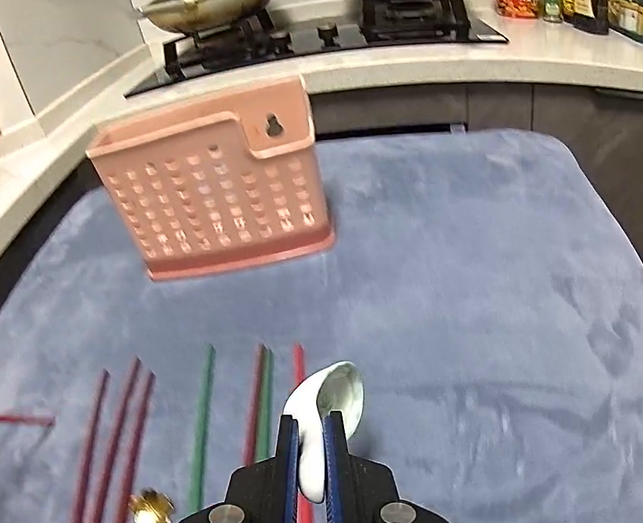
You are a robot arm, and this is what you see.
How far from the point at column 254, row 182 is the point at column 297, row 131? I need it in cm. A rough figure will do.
7 centimeters.
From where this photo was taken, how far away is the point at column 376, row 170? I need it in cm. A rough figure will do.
49 centimeters.
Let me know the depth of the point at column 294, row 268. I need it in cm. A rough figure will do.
39 centimeters.
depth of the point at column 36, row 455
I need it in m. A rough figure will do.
0.28 meters.
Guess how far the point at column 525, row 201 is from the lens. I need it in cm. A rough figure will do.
41 centimeters.
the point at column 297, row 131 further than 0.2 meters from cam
Yes.
